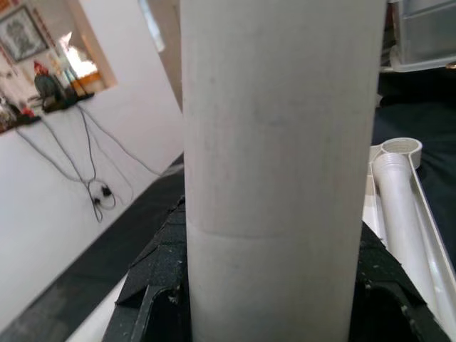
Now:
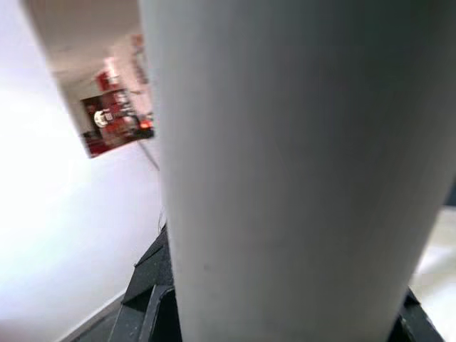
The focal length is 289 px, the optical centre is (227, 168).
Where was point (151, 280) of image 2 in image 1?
on the gripper
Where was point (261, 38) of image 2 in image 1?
out of view
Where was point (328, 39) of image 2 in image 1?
out of view
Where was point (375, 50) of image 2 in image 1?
out of view
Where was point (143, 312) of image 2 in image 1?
on the gripper
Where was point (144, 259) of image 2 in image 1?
on the gripper
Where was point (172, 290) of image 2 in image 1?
on the gripper
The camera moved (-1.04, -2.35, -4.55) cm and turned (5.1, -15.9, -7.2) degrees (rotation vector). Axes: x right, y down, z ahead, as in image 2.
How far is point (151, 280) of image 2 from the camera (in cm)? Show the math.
Same point in image 1: it moves with the camera, so can't triangulate
Depth by eye ≈ 6.8 cm
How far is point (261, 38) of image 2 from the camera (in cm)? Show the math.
Same point in image 1: out of view, so can't triangulate
Depth by eye ≈ 3.8 cm
